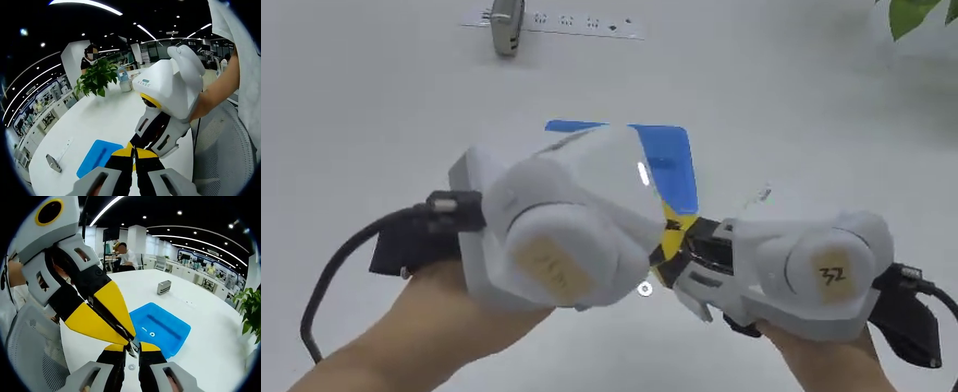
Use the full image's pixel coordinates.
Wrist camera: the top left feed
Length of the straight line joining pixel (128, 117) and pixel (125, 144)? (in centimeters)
Around 15.7 cm.
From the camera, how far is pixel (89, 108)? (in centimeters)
Around 66.4 cm.
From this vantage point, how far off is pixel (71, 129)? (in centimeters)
Around 46.9 cm.
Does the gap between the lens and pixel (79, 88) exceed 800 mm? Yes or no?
No.
